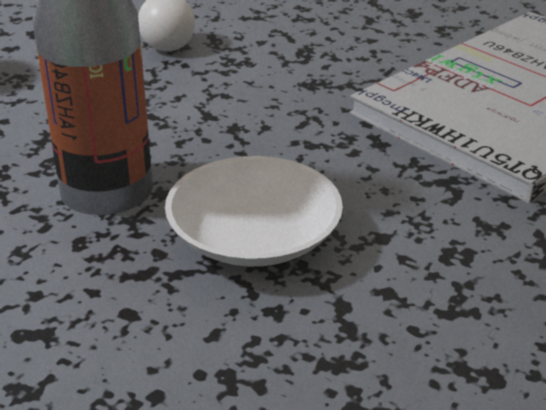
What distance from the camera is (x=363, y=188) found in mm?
491

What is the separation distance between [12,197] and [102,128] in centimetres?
7.8

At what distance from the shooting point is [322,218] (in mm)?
450

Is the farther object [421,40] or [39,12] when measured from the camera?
[421,40]

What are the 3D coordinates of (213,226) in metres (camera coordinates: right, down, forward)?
(-0.030, 0.011, 0.455)

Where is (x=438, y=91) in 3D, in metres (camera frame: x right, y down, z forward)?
(0.103, -0.070, 0.557)

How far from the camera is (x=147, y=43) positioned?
25.24 inches

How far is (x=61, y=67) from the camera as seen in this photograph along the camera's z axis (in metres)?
0.42

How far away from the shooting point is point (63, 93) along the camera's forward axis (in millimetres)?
430

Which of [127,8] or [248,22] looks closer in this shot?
[127,8]

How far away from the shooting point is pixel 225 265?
43.6cm

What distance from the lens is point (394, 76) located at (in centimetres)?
57.3

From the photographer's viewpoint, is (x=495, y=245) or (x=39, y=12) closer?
(x=39, y=12)

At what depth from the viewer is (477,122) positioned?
526mm

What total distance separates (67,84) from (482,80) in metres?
0.27

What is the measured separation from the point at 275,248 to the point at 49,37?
14.7 cm

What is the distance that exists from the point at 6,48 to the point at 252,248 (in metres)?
0.29
